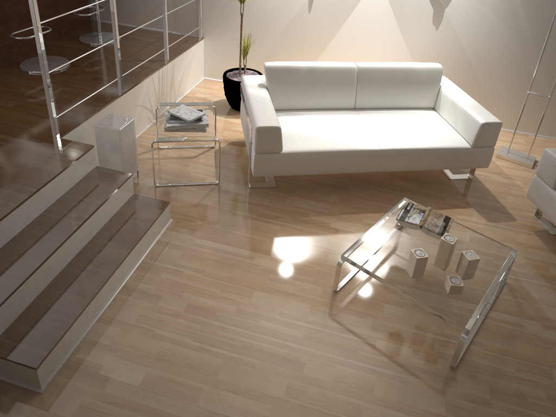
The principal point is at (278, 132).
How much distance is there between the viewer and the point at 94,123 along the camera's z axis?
10.9ft

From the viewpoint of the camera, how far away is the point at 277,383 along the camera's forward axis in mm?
2134

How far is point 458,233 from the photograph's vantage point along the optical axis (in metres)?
2.75

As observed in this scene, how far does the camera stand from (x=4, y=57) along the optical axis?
4082 mm

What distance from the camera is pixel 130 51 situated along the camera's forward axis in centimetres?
444

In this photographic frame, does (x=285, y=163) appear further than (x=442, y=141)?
No

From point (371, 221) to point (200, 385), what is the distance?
1553mm

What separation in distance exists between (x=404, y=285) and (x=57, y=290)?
1703mm

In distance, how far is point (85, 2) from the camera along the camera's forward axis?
4.99 m

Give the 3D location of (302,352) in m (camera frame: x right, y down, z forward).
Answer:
(0.12, 1.05, 2.28)

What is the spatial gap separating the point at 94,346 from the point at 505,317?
2.11 metres

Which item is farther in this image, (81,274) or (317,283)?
(317,283)

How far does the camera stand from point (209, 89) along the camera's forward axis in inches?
193

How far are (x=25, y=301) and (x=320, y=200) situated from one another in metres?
1.90

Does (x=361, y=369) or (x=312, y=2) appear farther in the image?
(x=312, y=2)

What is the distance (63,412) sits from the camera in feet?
6.41

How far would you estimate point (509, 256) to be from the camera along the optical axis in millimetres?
2608

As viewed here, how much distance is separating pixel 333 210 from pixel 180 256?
3.55 feet

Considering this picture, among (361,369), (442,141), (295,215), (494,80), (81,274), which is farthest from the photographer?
(494,80)

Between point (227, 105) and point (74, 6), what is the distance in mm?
1891

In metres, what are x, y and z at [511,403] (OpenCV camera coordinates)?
(1.05, 1.21, 2.13)

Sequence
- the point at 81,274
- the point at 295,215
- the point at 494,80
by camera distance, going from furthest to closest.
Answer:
the point at 494,80 > the point at 295,215 > the point at 81,274

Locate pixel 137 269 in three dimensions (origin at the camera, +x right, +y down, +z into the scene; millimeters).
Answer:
(-792, 771, 2672)
